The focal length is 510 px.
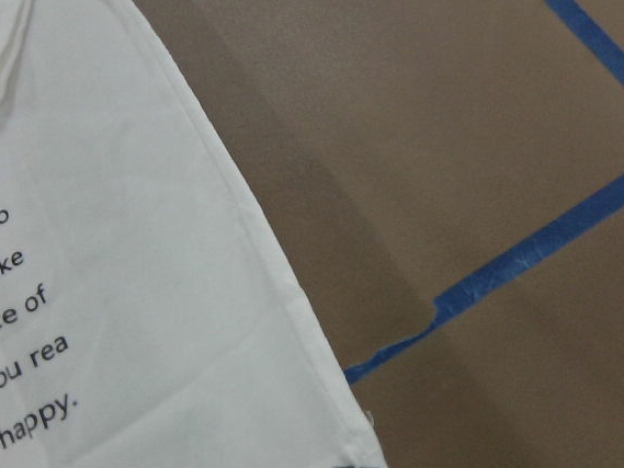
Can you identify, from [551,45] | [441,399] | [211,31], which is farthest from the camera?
[211,31]

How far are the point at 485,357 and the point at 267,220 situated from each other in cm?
9.9

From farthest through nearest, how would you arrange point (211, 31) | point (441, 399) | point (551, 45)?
point (211, 31) > point (551, 45) > point (441, 399)

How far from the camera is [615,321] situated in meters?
0.188

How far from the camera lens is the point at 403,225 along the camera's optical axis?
20.8 centimetres

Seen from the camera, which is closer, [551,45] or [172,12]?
[551,45]

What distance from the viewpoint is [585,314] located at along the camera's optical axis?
0.623 ft

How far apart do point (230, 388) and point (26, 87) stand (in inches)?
7.07

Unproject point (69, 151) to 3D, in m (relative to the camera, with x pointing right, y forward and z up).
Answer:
(-0.113, 0.236, 0.038)

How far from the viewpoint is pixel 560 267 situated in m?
0.195

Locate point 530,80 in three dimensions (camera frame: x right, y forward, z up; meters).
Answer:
(0.092, 0.213, 0.065)

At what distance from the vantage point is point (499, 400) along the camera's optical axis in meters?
0.188

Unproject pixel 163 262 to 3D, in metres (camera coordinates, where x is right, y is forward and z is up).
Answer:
(-0.063, 0.215, -0.012)

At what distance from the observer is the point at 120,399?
204 millimetres

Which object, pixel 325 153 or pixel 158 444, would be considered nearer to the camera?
pixel 158 444

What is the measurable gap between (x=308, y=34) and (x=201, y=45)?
0.052 meters

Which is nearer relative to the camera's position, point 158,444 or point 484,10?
point 158,444

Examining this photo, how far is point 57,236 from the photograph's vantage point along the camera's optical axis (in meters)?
0.228

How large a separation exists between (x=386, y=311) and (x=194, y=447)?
90mm

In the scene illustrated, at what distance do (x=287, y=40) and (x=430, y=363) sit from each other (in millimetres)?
157

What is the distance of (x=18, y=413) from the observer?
20.9cm

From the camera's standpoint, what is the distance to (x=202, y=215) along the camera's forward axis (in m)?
0.215

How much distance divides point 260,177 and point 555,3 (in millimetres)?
150
